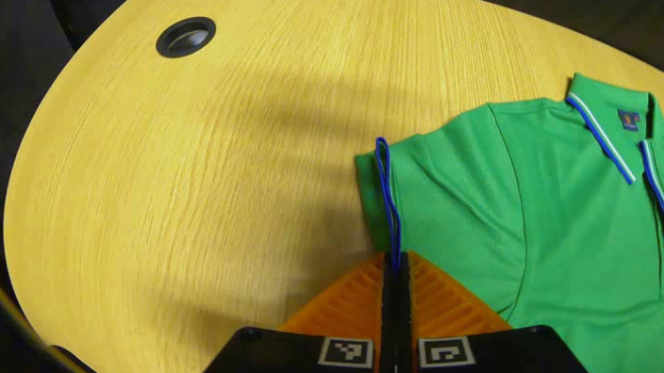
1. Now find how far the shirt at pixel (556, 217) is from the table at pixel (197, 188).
The segment joining the table at pixel (197, 188) and the shirt at pixel (556, 217) has a length of 21.1cm.
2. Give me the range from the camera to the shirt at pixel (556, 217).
The shirt at pixel (556, 217) has a depth from the camera of 15.2cm.
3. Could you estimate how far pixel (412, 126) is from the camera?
The photo places pixel (412, 126) at a depth of 16.5cm.
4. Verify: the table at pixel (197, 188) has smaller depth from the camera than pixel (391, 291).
No
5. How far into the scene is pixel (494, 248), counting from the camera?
The depth at pixel (494, 248) is 14.4cm.
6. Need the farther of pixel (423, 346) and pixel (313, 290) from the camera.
Between pixel (423, 346) and pixel (313, 290), the object deeper in the scene is pixel (313, 290).
